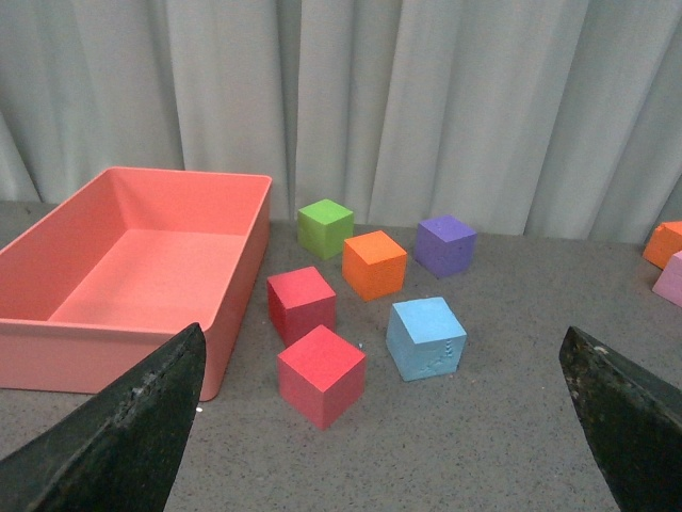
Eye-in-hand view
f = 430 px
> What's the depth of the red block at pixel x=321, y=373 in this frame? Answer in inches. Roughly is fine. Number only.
15
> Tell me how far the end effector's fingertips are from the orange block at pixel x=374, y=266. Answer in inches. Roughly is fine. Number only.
17
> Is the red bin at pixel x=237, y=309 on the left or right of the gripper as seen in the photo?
left
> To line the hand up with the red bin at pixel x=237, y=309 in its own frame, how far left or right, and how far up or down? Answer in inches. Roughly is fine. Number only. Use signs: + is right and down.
-5, 8
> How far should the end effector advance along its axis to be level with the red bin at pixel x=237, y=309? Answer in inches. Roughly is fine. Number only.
12
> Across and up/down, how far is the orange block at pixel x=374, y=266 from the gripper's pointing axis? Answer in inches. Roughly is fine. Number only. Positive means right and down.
1, 8
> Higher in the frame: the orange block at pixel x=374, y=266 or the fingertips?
the orange block at pixel x=374, y=266
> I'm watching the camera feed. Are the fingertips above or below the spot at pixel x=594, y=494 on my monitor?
above
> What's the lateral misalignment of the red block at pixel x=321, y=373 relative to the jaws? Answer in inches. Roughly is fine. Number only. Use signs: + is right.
-1
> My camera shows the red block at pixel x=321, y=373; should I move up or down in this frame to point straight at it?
down
